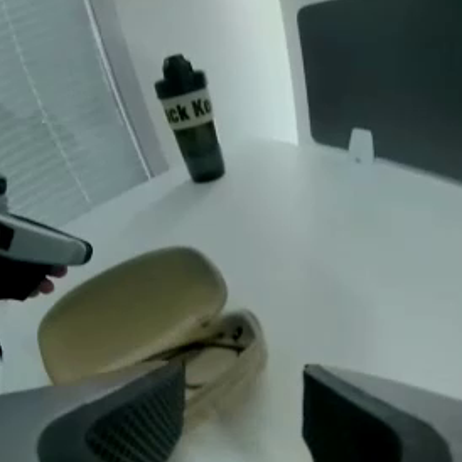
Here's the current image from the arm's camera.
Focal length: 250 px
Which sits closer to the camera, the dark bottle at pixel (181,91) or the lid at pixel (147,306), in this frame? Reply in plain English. Checking the dark bottle at pixel (181,91) against the lid at pixel (147,306), the one with less depth is the lid.
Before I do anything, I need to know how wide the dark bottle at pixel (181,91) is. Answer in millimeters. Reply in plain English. The real width of the dark bottle at pixel (181,91) is roughly 68 millimeters.
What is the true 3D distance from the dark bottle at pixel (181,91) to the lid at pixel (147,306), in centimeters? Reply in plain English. Measured in 3D, the distance from the dark bottle at pixel (181,91) to the lid at pixel (147,306) is 31.3 centimeters.
